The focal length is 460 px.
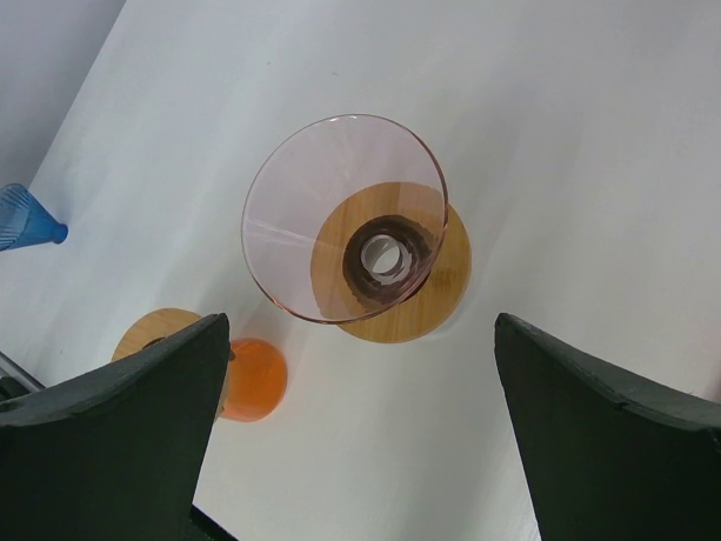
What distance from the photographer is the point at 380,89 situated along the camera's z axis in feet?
1.769

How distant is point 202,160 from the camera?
61.1cm

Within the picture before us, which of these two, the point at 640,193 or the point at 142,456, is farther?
the point at 640,193

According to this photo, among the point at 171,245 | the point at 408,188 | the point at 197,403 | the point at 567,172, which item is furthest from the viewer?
the point at 171,245

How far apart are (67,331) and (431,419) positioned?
1.673 feet

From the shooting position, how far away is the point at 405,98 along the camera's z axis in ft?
1.722

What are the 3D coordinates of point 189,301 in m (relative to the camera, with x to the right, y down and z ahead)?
(-0.209, 0.038, 0.565)

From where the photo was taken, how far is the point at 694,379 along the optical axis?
1.208ft

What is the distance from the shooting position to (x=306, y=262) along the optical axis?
0.343 m

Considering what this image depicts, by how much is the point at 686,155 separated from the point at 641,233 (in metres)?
0.082

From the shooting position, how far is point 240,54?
2.077 ft

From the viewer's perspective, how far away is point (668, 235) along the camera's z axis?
15.70 inches

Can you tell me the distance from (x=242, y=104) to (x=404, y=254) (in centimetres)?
39.8

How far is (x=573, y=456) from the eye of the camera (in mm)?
93

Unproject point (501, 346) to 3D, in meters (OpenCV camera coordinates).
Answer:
(0.044, 0.024, 0.144)

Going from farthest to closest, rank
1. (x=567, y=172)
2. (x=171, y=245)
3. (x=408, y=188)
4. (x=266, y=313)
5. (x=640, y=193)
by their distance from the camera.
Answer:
(x=171, y=245) → (x=266, y=313) → (x=567, y=172) → (x=640, y=193) → (x=408, y=188)

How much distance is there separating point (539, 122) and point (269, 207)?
0.322 meters

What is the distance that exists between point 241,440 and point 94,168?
46.9 centimetres

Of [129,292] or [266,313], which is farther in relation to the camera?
[129,292]

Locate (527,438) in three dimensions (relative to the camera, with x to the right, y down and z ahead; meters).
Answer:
(0.044, 0.044, 0.120)

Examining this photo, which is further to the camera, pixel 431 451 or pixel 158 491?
pixel 431 451

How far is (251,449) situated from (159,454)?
42.7 centimetres

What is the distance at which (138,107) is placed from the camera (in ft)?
2.236
